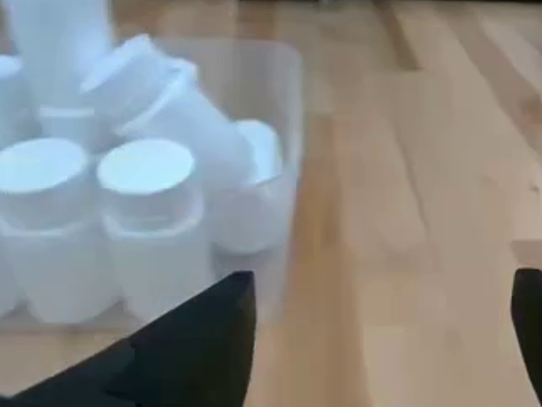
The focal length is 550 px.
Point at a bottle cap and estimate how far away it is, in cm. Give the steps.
Pixel: (152, 194)
Edge pixels: (104, 192), (193, 175)
Span in pixels = √((193 - 104)² + (192 - 175)²) = 91 px
Physical span ≈ 3.2 cm
Depth = focal length × physical span / span in pixels = 550 × 3.2 / 91 = 19.3 cm
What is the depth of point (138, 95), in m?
0.212
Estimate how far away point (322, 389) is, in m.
0.215
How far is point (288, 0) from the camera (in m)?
0.628
